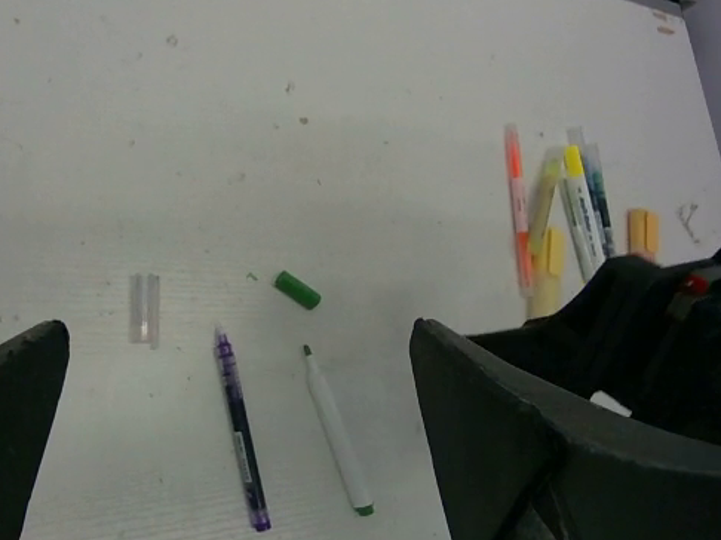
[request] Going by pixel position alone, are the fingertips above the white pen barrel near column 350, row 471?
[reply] Yes.
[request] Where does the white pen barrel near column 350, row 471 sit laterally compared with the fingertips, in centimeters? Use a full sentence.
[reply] Measured left/right from the fingertips, the white pen barrel near column 350, row 471 sits 5.4 cm right.
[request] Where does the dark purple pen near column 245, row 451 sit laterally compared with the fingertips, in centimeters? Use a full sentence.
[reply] Measured left/right from the fingertips, the dark purple pen near column 245, row 451 sits 1.1 cm left.
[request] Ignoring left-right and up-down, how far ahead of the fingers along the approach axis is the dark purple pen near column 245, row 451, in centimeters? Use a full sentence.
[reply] The approach-axis offset between the TCP and the dark purple pen near column 245, row 451 is 5.2 cm.
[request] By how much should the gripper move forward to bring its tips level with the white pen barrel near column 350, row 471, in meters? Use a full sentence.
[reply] The along-axis distance from the fingertips to the white pen barrel near column 350, row 471 works out to 0.053 m.
